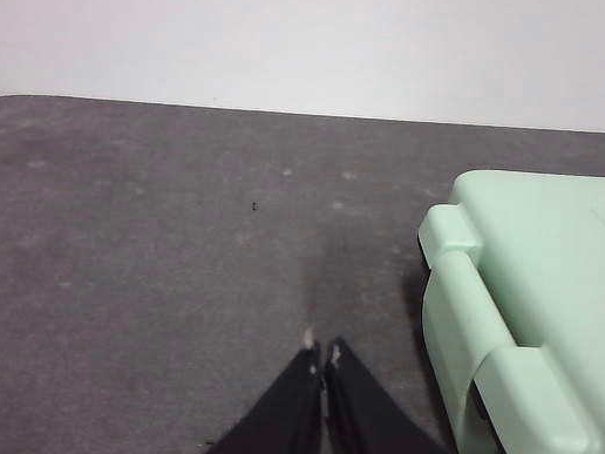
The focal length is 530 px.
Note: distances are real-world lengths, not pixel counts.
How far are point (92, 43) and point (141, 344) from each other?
48.7 cm

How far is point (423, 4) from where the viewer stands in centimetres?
64.7

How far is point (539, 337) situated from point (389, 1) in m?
0.537

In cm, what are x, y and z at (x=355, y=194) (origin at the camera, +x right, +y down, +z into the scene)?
(5.1, -3.1, 50.3)

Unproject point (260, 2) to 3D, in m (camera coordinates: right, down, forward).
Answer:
(-0.049, -0.268, 0.644)

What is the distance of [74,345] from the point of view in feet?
1.003

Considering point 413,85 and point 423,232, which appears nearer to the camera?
point 423,232

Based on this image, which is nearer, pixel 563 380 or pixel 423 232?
pixel 563 380

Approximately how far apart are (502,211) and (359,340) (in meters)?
0.114

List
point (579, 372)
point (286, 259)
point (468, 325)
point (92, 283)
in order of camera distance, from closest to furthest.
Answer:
point (579, 372) → point (468, 325) → point (92, 283) → point (286, 259)

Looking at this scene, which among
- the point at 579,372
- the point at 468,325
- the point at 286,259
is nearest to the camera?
the point at 579,372

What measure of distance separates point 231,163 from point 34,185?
6.98 inches

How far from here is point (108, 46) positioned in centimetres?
66.7

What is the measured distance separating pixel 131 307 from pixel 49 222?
133 mm

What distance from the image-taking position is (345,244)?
42.1 cm

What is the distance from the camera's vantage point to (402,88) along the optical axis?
2.292 ft

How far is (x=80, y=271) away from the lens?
1.205ft

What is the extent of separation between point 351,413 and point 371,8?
2.101 ft

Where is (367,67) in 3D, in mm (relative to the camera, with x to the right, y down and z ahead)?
(84, -206, 684)

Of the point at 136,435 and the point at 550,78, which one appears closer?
the point at 136,435

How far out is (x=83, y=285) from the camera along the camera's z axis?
0.353m

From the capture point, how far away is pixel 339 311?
34.7 cm

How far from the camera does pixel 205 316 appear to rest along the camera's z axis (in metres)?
0.334
